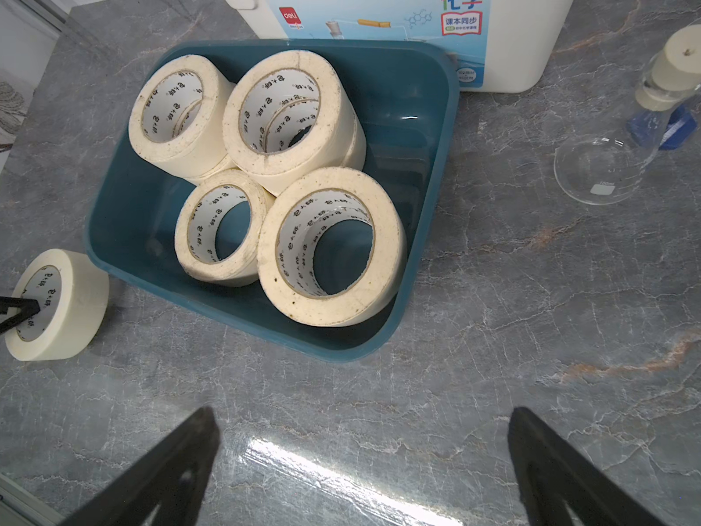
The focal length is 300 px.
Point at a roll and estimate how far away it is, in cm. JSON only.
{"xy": [337, 194], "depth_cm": 23.4}
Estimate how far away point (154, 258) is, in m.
0.364
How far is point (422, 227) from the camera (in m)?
0.207
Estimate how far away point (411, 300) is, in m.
0.269
